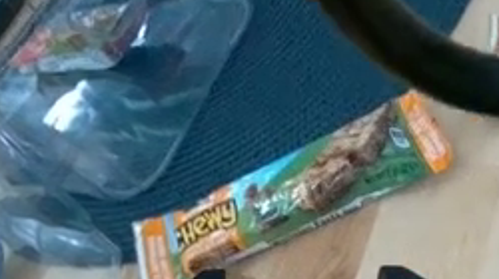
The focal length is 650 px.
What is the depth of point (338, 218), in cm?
26.2
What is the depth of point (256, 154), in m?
0.31
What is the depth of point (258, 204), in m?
0.27
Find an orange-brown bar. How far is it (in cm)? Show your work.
Pixel: (290, 192)
Edges: (140, 260), (438, 125)
Size in pixels = √((438 − 140)² + (260 − 125)²) = 327 px
Physical size ≈ 13.8 cm
Depth = focal length × physical size / size in pixels = 650 × 13.8 / 327 = 27.4 cm
